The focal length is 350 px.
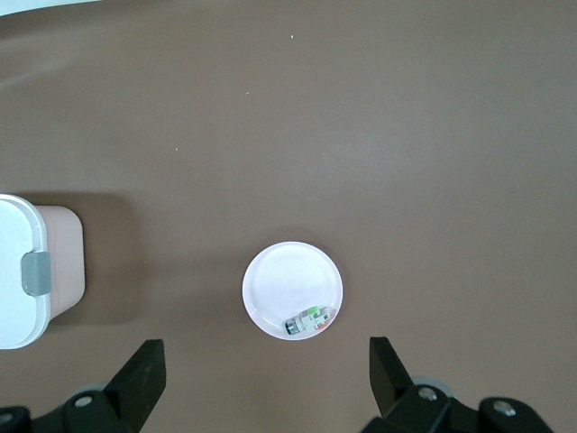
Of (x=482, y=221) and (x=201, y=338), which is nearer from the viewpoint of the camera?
(x=482, y=221)

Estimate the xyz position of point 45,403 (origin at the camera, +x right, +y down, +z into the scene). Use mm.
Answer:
(-494, 374, 697)

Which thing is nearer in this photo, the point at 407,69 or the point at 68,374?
the point at 407,69

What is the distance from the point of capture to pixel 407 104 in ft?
2.05

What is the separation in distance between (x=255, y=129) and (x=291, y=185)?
4.81 inches

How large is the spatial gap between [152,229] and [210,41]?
36.5cm

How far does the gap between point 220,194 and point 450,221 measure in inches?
16.75

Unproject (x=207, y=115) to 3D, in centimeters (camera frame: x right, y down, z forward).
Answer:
(-15.3, -19.0, 64.4)

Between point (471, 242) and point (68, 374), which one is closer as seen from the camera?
point (471, 242)

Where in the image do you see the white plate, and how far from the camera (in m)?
[279,284], 0.651 m

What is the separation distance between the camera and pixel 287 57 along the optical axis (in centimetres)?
63.0

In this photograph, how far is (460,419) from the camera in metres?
0.10

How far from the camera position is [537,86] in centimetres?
61.0

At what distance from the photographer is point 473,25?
60.9cm

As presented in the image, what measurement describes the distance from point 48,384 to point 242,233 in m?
0.50

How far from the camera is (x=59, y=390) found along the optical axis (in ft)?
2.28

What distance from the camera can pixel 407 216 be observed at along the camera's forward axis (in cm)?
63.7

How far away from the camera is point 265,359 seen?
2.190ft
